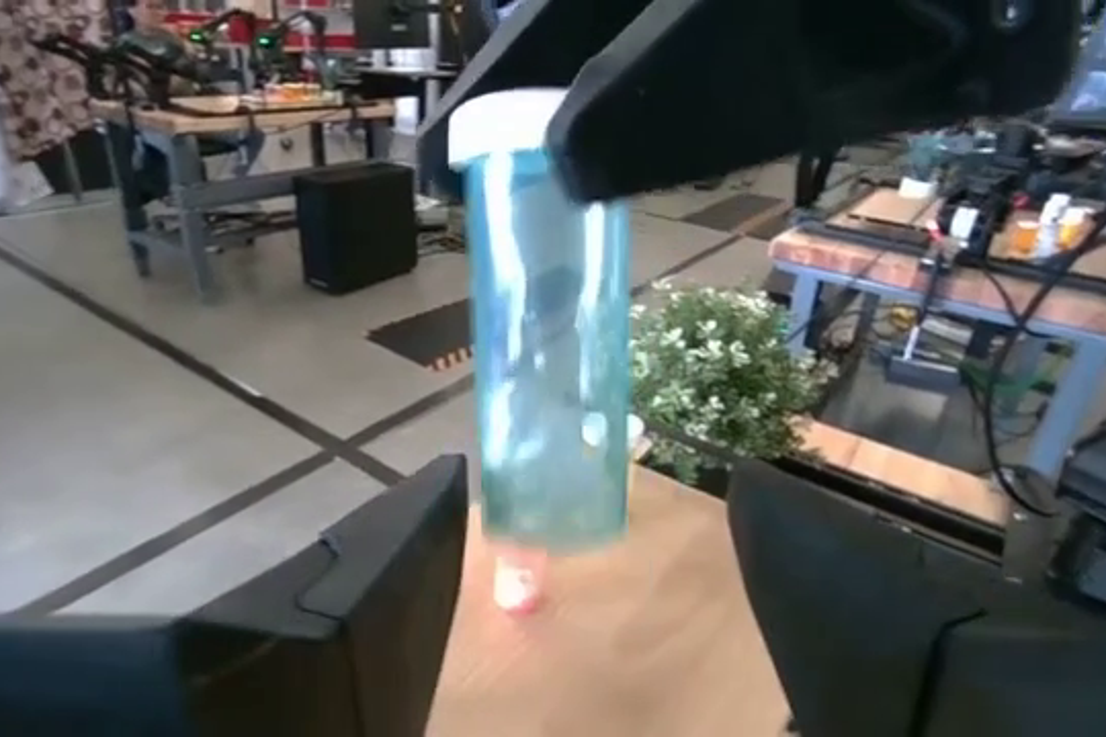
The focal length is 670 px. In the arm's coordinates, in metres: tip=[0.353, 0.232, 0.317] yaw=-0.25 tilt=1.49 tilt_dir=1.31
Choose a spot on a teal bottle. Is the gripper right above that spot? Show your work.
Teal bottle: at (547, 336)
Where the gripper would land: (612, 489)
Offset right in the picture ≈ -0.012 m
Offset up in the picture ≈ -0.001 m
Picture right, in the arm's axes = (cos(yaw), sin(yaw)) = (cos(-0.25), sin(-0.25)) = (0.969, -0.247)
Picture up, in the arm's axes = (-sin(yaw), cos(yaw)) = (0.247, 0.969)
Move = offset right × picture right + offset up × picture up = -0.012 × (0.969, -0.247) + (-0.001) × (0.247, 0.969) = (-0.012, 0.002) m
New position = tip + move = (0.353, 0.232) + (-0.012, 0.002) = (0.341, 0.234) m
Distance to move = √((-0.012)² + 0.002²) = 0.012 m
Lined up (within 0.02 m)? 0.012 < 0.02, so yes
